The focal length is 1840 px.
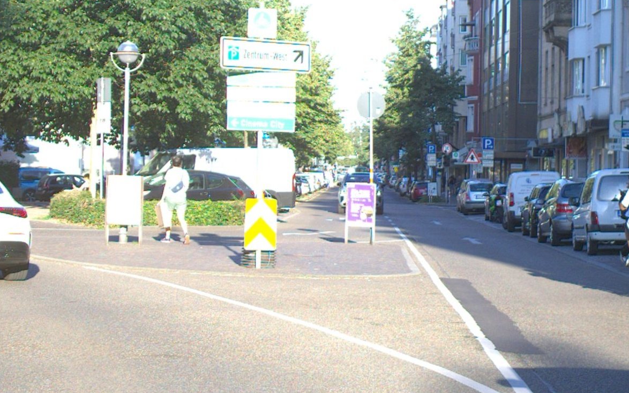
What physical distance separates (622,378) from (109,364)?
13.2 feet

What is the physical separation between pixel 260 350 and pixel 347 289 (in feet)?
27.3

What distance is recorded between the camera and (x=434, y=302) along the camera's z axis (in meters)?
21.9

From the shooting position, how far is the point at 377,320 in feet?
62.5

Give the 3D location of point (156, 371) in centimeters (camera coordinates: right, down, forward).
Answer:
(-120, 132, 1400)

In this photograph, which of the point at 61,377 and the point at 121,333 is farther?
the point at 121,333

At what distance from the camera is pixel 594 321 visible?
65.4 ft

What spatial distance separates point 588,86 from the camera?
75.9 meters

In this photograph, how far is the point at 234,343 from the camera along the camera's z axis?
16.2 metres

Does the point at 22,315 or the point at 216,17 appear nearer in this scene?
the point at 22,315

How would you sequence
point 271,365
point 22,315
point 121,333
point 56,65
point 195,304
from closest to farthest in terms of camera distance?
point 271,365 → point 121,333 → point 22,315 → point 195,304 → point 56,65

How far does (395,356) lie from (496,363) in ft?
2.88

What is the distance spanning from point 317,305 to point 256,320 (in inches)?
85.0

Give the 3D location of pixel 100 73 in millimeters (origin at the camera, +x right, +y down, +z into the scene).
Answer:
(-5733, -3280, 49165)

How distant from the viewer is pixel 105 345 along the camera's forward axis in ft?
52.5

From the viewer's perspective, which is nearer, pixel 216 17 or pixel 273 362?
pixel 273 362

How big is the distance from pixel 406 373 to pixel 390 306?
6.99 m

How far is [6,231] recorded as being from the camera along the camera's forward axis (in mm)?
22292

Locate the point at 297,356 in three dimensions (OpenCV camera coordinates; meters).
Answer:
(-0.15, 1.32, 15.28)

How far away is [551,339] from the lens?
1762cm

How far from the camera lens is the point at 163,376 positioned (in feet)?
45.0

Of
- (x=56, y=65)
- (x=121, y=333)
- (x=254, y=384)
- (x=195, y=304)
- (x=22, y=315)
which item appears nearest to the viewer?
(x=254, y=384)

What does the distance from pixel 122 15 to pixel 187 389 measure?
3721 cm
